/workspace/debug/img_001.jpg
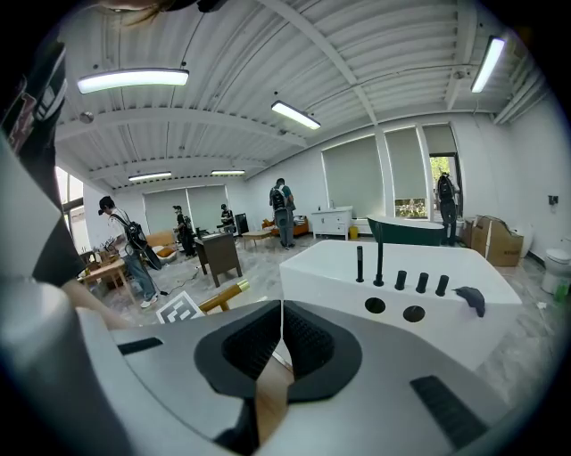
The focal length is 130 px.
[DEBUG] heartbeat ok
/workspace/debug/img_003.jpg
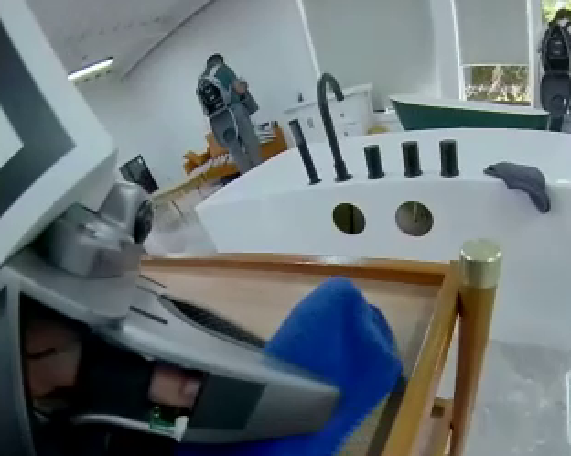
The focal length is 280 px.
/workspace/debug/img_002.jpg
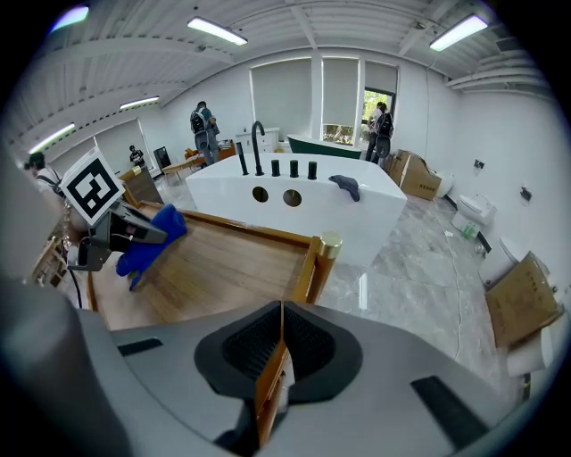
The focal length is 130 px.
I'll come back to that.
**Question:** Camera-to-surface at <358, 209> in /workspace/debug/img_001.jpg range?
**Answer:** roughly 3.25 m

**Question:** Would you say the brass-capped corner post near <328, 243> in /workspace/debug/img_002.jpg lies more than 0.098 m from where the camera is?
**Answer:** yes

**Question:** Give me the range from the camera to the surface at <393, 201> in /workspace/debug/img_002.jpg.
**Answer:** roughly 0.54 m

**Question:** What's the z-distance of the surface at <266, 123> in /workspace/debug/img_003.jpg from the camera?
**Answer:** roughly 4.37 m

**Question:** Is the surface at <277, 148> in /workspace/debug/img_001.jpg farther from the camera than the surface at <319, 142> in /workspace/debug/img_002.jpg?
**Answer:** yes

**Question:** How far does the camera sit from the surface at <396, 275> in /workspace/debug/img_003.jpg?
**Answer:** roughly 0.19 m

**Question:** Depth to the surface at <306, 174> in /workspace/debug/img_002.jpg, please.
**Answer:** roughly 0.70 m

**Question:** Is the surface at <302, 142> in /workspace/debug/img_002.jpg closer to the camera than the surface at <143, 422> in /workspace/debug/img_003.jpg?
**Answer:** no

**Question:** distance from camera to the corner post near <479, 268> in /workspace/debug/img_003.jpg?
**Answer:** roughly 0.13 m

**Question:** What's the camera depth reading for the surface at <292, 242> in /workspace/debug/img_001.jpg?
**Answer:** roughly 3.27 m

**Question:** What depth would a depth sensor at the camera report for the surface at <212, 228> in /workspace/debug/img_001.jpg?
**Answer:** roughly 4.99 m

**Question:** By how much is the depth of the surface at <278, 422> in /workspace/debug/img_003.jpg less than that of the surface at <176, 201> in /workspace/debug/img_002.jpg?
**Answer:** 1.86 m

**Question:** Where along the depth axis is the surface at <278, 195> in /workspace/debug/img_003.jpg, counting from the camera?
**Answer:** roughly 0.96 m

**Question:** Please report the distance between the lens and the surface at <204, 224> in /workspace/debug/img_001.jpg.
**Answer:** roughly 4.82 m

